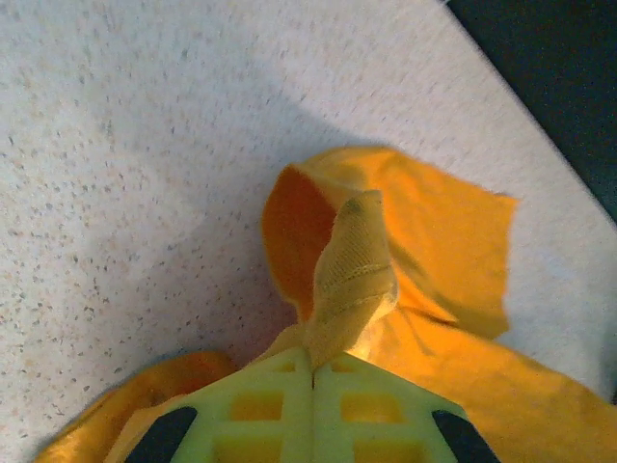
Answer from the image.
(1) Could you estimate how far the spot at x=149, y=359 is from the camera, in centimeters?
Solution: 24.0 cm
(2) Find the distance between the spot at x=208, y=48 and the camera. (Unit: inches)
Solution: 10.7 in
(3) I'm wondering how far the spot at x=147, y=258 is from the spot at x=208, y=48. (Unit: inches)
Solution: 6.1 in
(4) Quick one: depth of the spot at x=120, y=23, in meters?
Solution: 0.244 m
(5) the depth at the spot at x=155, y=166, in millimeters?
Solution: 249 mm
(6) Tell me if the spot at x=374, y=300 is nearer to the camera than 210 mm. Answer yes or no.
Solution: yes
